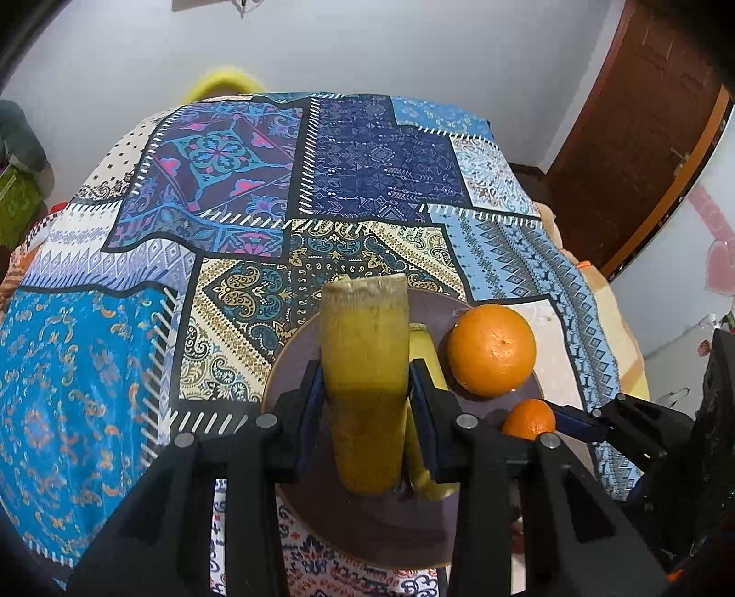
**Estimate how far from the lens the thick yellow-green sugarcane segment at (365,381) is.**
0.102 m.

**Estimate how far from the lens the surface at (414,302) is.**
0.209 m.

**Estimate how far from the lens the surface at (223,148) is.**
0.263 m.

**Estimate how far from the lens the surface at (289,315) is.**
0.204 m.

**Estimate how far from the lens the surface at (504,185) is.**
0.350 m.

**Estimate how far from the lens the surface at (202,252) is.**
0.206 m.

